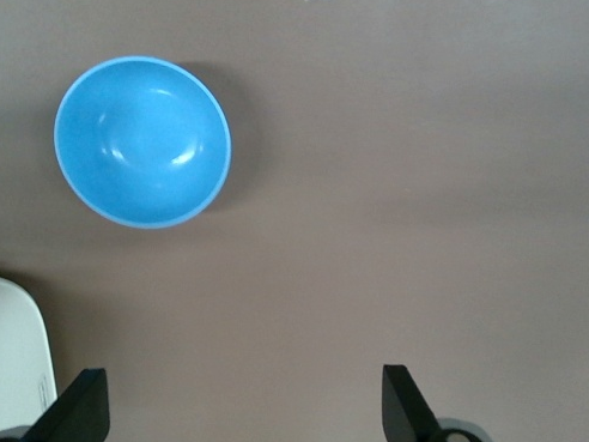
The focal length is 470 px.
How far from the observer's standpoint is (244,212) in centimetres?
44.0

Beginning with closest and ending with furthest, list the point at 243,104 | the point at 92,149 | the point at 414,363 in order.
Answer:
1. the point at 92,149
2. the point at 243,104
3. the point at 414,363

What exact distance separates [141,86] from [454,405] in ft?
1.562

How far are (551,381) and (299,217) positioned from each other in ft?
1.163

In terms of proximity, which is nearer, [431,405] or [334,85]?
[334,85]

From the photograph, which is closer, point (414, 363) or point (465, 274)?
point (465, 274)

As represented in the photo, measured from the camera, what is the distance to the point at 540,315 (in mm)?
509

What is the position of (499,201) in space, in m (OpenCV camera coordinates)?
(0.199, -0.019, 0.457)

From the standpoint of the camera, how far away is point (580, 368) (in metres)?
0.539

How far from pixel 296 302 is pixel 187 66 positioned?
251 millimetres

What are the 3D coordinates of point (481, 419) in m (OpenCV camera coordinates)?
(0.217, 0.230, 0.554)

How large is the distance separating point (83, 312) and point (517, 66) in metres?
0.475

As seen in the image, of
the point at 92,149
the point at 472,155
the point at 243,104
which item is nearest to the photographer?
the point at 92,149

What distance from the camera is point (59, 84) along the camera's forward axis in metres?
0.385

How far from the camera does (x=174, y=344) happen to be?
1.591 feet

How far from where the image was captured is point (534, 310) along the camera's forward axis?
0.506 meters

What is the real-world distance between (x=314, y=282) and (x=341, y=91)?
0.188 meters

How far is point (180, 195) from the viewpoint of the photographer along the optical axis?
39.5 cm

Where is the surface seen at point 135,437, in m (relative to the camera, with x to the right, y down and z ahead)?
(-0.180, 0.245, 0.525)

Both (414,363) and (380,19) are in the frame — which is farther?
(414,363)

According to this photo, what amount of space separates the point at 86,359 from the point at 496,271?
43.6 cm

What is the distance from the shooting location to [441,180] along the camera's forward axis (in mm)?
444

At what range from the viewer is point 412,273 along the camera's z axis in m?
0.477
